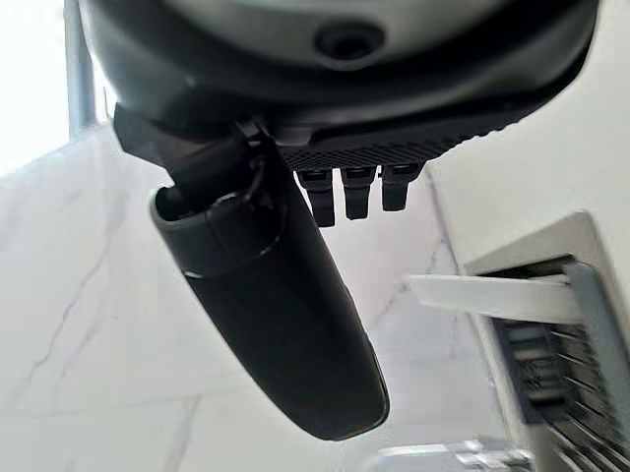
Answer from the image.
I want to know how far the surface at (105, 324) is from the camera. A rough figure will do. roughly 32 inches
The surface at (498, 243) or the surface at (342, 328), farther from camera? the surface at (498, 243)
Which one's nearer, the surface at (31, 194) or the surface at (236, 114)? the surface at (236, 114)
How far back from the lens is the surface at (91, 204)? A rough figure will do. roughly 36 inches
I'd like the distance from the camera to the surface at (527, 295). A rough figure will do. roughly 8 inches
